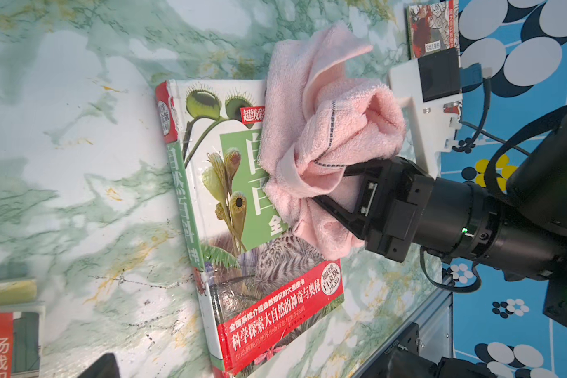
Query: In the image, going from the book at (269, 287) to the pink cloth at (335, 124), is the direction up or down?
Result: up
Query: Would moving right or moving left take the gripper toward the pink cloth at (335, 124)?
Result: right
Query: Do the jaws appear to the right of the book?
Result: No.
